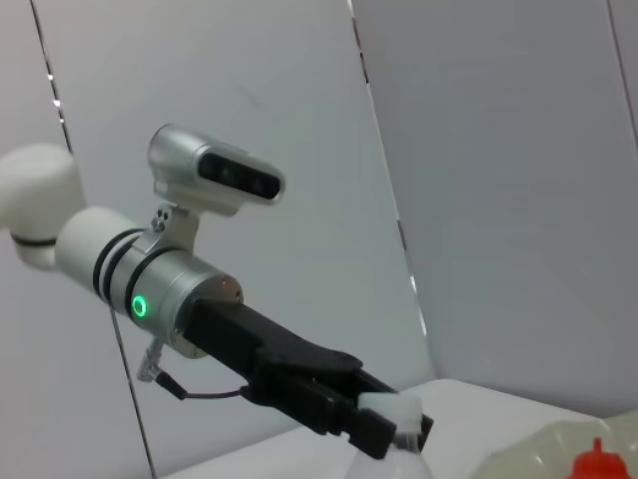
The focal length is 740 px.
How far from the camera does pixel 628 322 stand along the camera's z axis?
710mm

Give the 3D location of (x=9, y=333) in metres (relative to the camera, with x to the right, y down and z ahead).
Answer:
(-0.351, 0.107, 0.839)

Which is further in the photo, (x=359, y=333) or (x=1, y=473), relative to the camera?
(x=359, y=333)

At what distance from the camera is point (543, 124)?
750mm

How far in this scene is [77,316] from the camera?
2.852 ft

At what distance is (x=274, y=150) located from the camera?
0.960m

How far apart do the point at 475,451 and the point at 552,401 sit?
0.454ft

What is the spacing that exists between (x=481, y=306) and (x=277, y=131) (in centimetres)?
34.0

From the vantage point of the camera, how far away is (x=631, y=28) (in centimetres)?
63.8

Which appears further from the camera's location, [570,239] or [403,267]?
[403,267]

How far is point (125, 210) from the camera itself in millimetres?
889

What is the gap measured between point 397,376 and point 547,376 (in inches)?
9.70

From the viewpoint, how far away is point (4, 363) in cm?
83.7

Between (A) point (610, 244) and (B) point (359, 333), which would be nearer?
(A) point (610, 244)

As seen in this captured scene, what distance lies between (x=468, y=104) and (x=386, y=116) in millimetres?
170

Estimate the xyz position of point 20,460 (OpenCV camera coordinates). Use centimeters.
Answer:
(-34.0, 25.1, 84.5)

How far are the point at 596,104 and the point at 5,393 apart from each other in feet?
2.272

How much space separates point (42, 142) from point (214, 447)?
16.77 inches

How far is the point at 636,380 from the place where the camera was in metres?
0.721

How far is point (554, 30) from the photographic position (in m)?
0.711

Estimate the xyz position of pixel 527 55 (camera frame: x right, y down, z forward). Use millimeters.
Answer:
(207, -183, 747)
